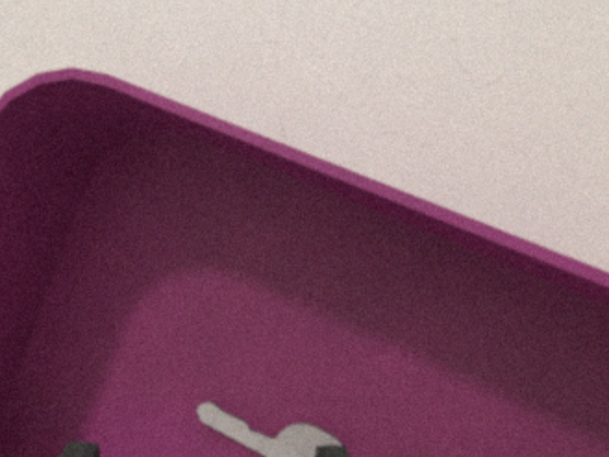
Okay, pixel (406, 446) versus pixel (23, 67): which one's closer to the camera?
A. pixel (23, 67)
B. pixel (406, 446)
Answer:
B. pixel (406, 446)
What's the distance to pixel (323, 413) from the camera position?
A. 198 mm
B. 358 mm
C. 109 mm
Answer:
A. 198 mm
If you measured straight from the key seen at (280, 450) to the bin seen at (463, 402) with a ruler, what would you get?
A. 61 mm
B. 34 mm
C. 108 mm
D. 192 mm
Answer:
A. 61 mm
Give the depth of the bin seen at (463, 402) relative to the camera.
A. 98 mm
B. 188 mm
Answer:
B. 188 mm
